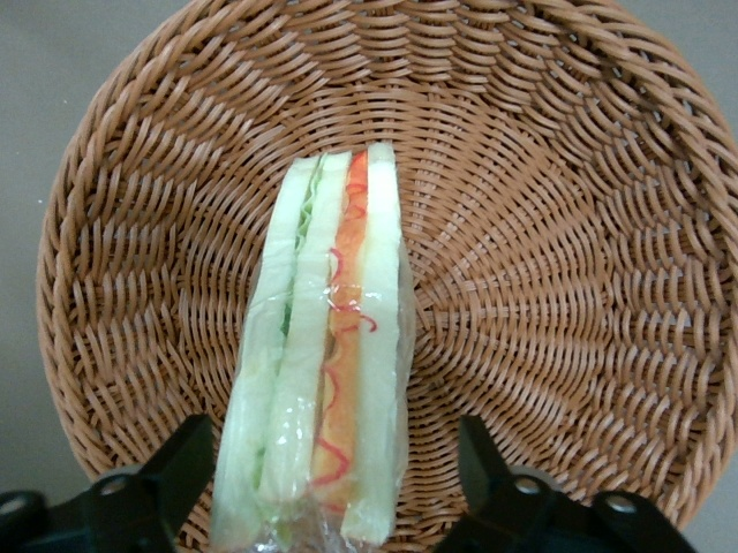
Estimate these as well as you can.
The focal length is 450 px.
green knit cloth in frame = No.
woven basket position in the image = <554, 230>
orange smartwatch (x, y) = No orange smartwatch visible.
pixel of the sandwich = <329, 333>
